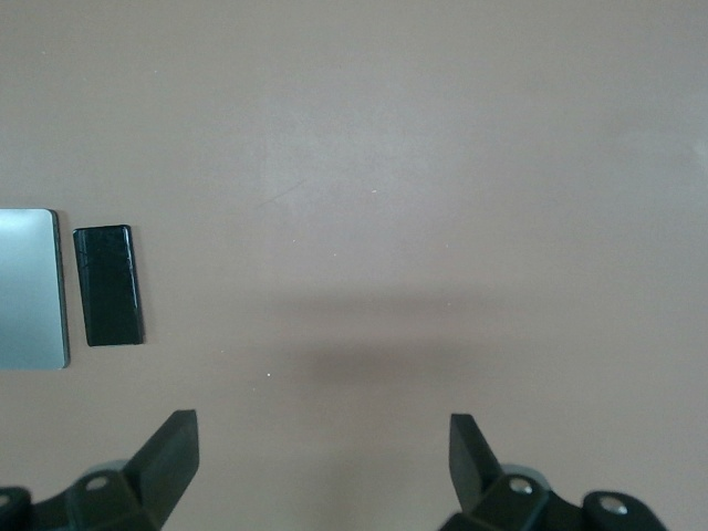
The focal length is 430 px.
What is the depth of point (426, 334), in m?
0.563
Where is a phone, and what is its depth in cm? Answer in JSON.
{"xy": [104, 248], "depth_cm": 54.6}
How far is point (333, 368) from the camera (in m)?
0.569
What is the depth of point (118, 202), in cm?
54.4
